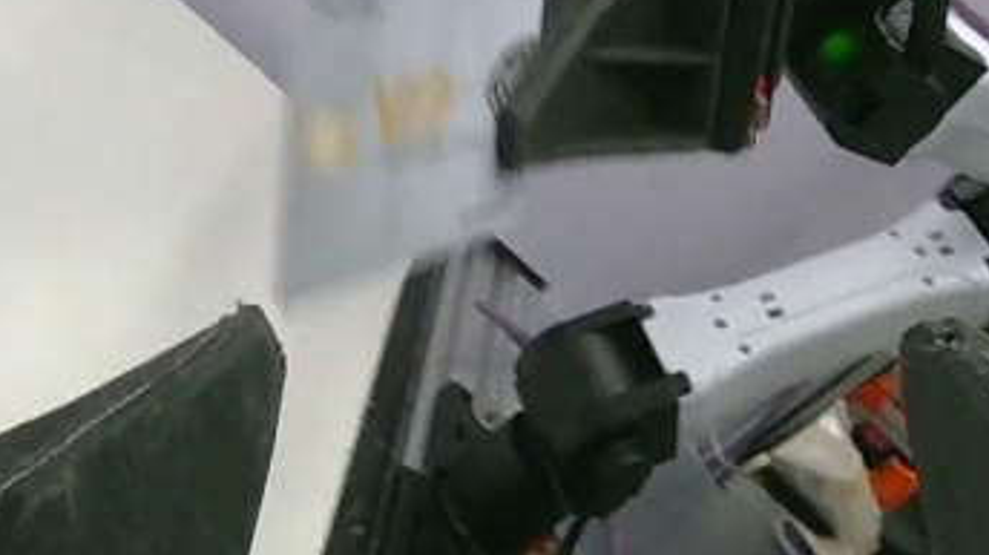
Prompt: What's the z-distance of the pale silver credit card @ (406, 58) from the camera (centimeters)? Roughly is fine. Format: JSON
Response: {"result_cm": 24}

Prompt: how much do we shift the wrist sideways to center the fingers on the pale silver credit card @ (406, 58)
I need it in centimeters. Roughly is fine. Format: JSON Use signs: + is right.
Response: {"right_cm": -4}

